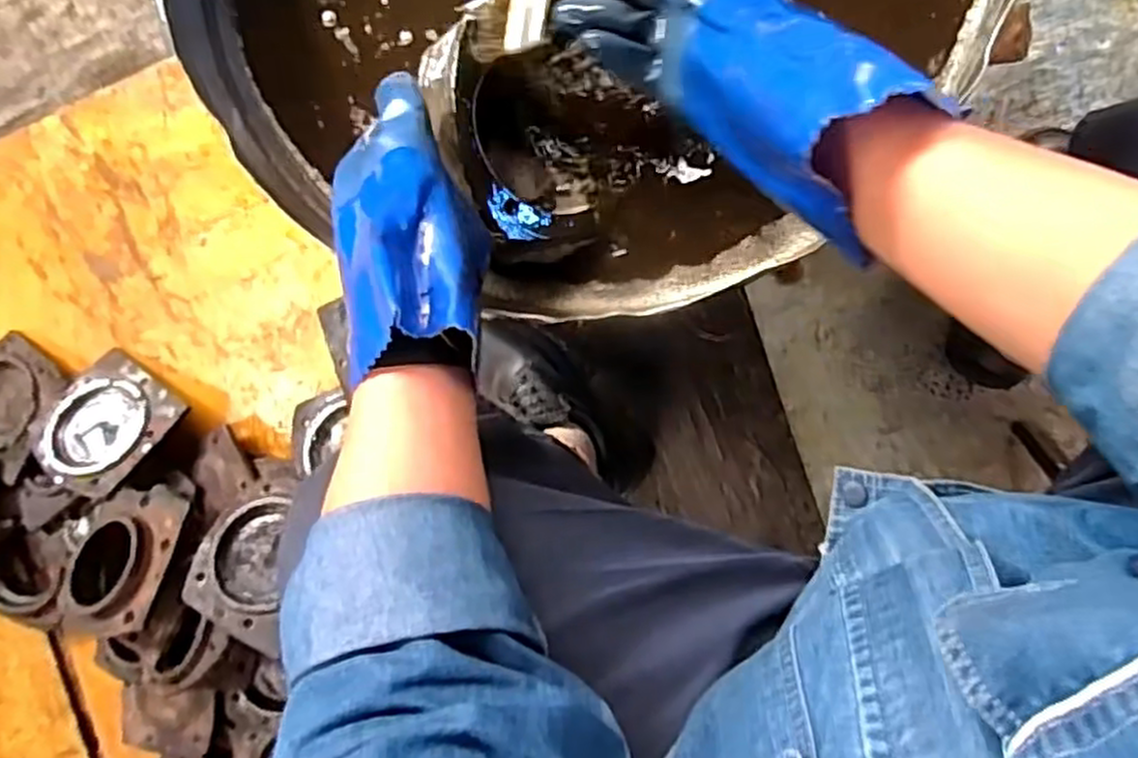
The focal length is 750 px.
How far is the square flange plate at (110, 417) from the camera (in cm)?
98.0
